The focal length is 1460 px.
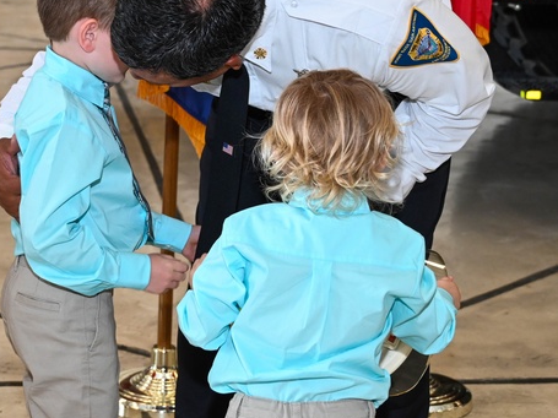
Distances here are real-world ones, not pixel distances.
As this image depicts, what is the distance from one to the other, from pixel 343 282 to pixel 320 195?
14 centimetres

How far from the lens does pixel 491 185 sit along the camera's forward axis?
571cm

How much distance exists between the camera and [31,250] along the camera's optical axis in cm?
233

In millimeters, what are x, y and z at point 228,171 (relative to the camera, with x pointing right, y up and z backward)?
(-91, 69, -2651)

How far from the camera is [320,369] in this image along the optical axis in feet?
7.03

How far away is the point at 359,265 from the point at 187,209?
10.3 ft

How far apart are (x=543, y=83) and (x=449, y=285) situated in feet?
8.80

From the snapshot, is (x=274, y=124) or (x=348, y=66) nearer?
(x=274, y=124)

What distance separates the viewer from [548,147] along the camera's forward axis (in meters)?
6.29

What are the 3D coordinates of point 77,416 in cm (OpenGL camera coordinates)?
(-34, -35, -243)

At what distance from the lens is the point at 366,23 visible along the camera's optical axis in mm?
2437

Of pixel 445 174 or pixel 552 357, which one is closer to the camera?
pixel 445 174

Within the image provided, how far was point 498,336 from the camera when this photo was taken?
13.7ft

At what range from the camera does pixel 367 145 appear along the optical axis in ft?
6.80

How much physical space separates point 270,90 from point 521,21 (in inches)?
111

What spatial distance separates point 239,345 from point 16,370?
1.74 meters

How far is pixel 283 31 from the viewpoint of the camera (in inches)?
97.8

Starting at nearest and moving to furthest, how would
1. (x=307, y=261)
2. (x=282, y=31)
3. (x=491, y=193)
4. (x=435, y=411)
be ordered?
(x=307, y=261)
(x=282, y=31)
(x=435, y=411)
(x=491, y=193)

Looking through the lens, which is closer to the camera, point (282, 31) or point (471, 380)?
point (282, 31)

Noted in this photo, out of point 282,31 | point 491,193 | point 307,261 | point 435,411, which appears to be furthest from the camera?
point 491,193

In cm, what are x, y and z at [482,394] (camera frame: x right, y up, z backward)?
(52, -48, -378)

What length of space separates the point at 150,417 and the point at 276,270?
4.94 ft

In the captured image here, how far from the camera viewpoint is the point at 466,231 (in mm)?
5128
